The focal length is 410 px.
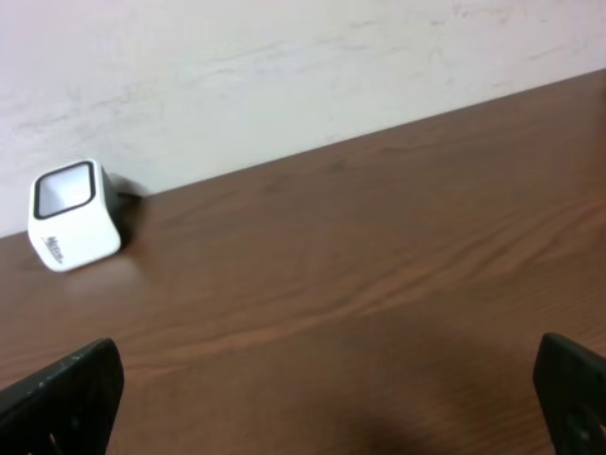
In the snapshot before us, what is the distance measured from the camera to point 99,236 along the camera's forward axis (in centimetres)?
47.7

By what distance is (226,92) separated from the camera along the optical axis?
0.552 m

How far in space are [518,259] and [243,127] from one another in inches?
15.75

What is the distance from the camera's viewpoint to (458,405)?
23.8 centimetres

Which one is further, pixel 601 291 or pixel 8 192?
pixel 8 192

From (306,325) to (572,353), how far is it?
0.831 ft

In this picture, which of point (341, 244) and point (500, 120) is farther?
point (500, 120)

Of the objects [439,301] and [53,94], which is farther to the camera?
[53,94]

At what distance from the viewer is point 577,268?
0.972ft

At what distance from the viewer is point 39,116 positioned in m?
0.541

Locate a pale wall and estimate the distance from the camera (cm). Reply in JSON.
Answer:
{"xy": [303, 63], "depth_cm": 54.4}

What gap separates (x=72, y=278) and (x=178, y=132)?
23.0 cm

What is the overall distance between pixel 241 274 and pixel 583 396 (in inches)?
13.45

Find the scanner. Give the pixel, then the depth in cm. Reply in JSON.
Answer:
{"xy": [76, 215], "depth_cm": 46.9}

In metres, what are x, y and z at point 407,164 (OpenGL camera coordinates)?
(0.128, 0.076, -0.495)

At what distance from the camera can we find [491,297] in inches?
11.63

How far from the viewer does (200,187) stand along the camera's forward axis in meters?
0.595

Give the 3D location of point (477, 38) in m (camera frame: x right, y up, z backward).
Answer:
(0.243, 0.262, -0.553)

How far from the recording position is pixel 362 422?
0.804 feet
